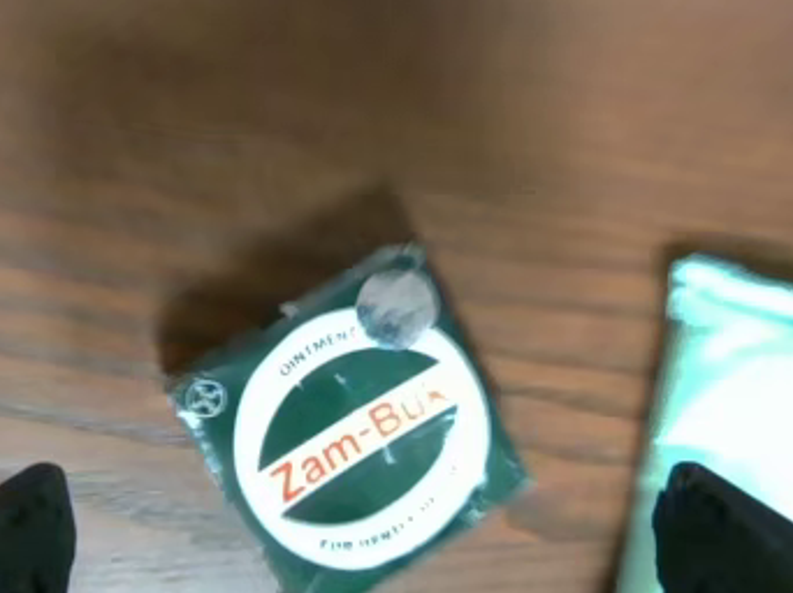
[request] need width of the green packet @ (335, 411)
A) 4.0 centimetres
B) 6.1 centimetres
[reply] B
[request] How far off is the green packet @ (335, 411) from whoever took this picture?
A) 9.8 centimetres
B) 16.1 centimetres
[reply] B
